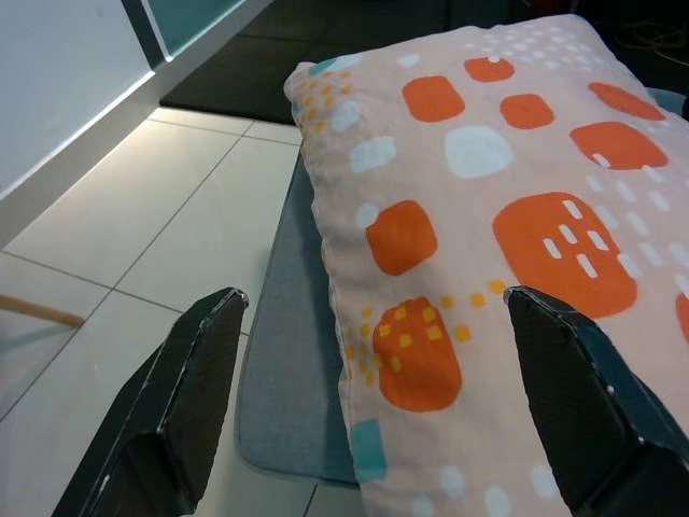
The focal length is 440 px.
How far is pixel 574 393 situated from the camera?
0.08 m

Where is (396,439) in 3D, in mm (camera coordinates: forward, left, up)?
(242, -28, -102)

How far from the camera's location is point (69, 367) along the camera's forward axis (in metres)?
0.87

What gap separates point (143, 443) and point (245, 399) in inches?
12.62

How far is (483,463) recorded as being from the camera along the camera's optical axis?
0.21 meters

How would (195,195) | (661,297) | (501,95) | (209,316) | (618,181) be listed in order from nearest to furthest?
(209,316), (661,297), (618,181), (501,95), (195,195)

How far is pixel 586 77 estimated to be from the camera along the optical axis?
378mm

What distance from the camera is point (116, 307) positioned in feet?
3.15

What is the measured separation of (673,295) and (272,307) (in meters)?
0.31

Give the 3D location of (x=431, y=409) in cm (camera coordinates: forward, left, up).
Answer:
(23.7, -4.6, -8.4)

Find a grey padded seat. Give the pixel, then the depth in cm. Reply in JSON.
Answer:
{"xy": [278, 402], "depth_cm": 35.8}

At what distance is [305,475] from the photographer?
1.066 feet

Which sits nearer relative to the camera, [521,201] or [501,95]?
[521,201]

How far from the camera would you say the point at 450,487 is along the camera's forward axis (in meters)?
0.21

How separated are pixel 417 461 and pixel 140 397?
0.19 meters

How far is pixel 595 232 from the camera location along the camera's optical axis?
0.27 m

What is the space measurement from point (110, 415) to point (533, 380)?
0.08 m

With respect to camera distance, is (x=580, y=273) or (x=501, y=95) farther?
(x=501, y=95)
